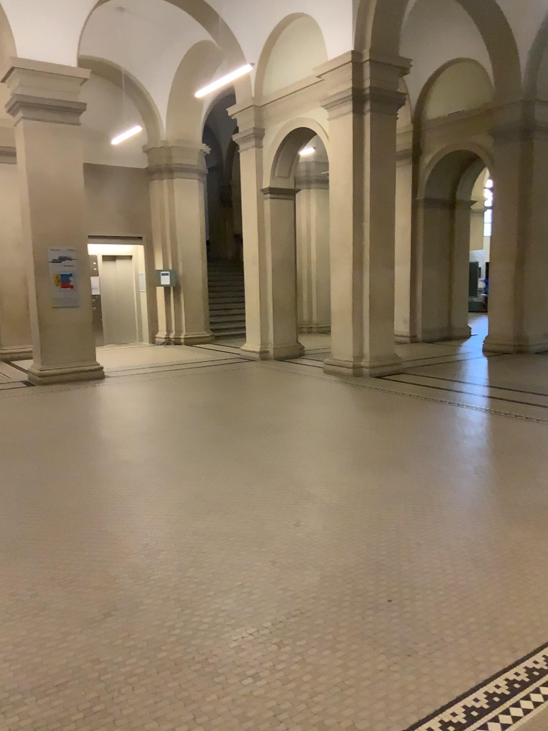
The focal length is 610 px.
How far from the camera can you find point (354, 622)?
2.70m

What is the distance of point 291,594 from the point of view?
9.71ft

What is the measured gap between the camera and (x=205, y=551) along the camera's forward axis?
135 inches

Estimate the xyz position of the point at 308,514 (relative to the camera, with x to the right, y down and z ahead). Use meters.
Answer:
(0.23, 1.02, 3.95)

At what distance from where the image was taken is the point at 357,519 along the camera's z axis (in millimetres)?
3832

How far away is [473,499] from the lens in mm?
4105

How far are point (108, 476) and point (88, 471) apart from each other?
24cm

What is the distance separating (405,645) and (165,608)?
1105 millimetres

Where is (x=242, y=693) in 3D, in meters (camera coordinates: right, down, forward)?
(-0.11, 1.25, 2.26)

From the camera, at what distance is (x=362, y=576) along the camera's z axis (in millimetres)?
3107

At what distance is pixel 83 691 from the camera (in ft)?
7.53

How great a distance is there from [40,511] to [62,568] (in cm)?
92

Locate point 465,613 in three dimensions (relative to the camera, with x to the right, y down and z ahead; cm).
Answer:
(87, 116, 275)

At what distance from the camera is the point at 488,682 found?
2.28 m

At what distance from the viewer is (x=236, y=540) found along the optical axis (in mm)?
3584
